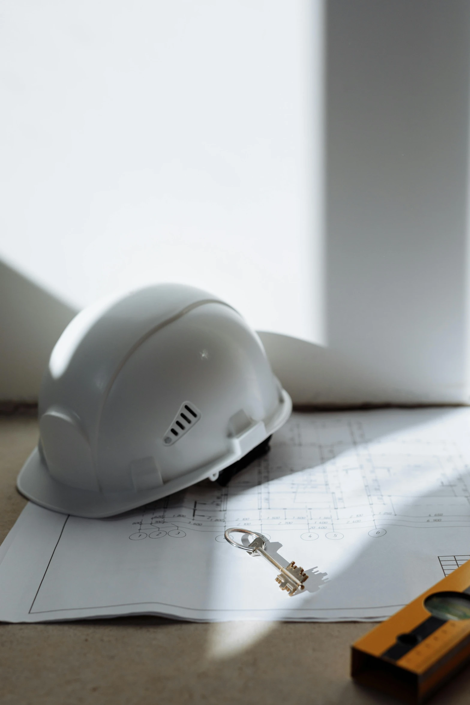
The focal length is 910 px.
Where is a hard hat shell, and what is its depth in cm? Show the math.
Pixel: (148, 403)
Edge pixels: (17, 485), (254, 333)
Apparent span = √((254 - 17)² + (485 - 333)²) = 282 px
Real span ≈ 28.1 cm
Depth = focal length · real span / apparent span = 910 · 28.1 / 282 = 90.7 cm
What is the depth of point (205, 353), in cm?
92.3
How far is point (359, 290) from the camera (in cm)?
110.6
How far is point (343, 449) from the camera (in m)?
1.042
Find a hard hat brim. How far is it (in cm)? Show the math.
Pixel: (128, 500)
Edge pixels: (25, 496), (287, 419)
Apparent span = √((287 - 25)² + (496 - 419)²) = 273 px
Real span ≈ 27.5 cm
Depth = focal length · real span / apparent span = 910 · 27.5 / 273 = 91.7 cm
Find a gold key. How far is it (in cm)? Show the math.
Pixel: (285, 574)
Edge pixels: (227, 529), (303, 589)
Apparent span = √((303 - 227)² + (589 - 529)²) = 97 px
Real span ≈ 8.6 cm
Depth = focal length · real span / apparent span = 910 · 8.6 / 97 = 80.7 cm
